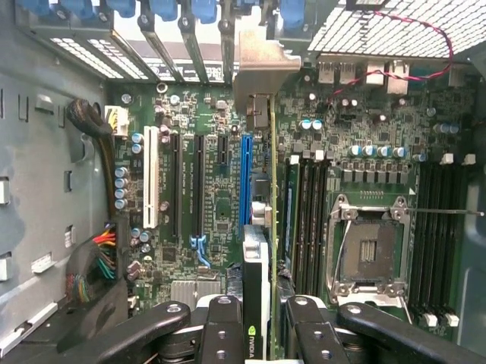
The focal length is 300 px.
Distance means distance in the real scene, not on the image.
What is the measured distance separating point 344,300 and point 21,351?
237mm

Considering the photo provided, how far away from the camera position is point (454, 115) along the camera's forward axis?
269mm

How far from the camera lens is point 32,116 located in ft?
0.544

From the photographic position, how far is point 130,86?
255 mm

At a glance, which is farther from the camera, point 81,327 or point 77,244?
point 77,244

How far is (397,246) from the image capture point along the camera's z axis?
0.276 meters

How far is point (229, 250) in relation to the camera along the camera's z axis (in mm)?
272

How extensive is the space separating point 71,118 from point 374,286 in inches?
11.20

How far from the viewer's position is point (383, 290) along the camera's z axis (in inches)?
10.83

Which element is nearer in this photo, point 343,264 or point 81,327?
point 81,327

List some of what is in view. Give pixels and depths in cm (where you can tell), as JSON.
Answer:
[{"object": "gpu", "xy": [257, 259]}, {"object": "motherboard", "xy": [214, 206], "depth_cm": 26.8}]

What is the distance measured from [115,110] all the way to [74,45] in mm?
67

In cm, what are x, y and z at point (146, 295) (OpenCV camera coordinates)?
(-8.8, 10.1, 27.2)

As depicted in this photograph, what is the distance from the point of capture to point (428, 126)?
26.9cm

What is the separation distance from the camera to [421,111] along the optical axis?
0.267m

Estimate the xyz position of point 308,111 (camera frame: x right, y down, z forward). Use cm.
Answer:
(5.8, -6.6, 26.3)

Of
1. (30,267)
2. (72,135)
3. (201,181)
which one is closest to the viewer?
(30,267)

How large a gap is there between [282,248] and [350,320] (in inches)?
6.92
